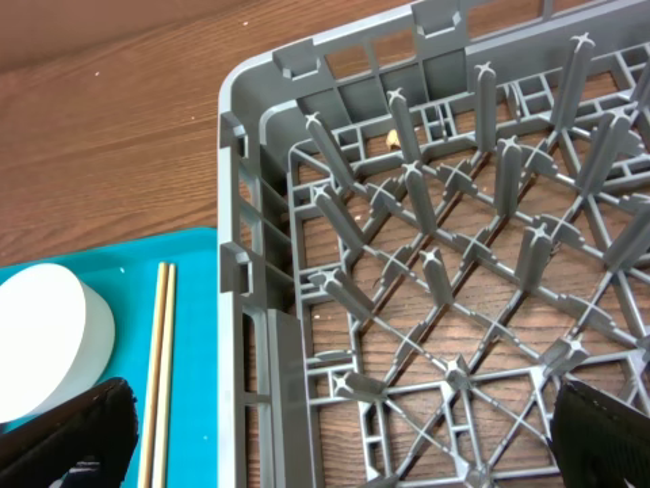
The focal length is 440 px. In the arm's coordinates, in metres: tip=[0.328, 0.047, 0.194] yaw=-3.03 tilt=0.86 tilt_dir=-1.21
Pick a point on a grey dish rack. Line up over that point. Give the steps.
Grey dish rack: pixel (482, 273)
Where the gripper would land: (429, 418)
Offset right in the image: about 0.041 m
Offset up in the image: about 0.092 m
Image right, in the arm's axes = (cos(yaw), sin(yaw)) = (cos(-3.03), sin(-3.03)) = (-0.994, -0.111)
Image up, in the arm's axes = (-sin(yaw), cos(yaw)) = (0.111, -0.994)
Move = offset right * image right + offset up * image up = 0.041 * (-0.994, -0.111) + 0.092 * (0.111, -0.994) = (-0.031, -0.096) m
New position = tip + move = (0.328, 0.047) + (-0.031, -0.096) = (0.297, -0.049) m
Distance to move = sqrt((-0.031)^2 + (-0.096)^2) = 0.101 m
Lined up before the move (within 0.02 m)? 0.101 >= 0.02, so no
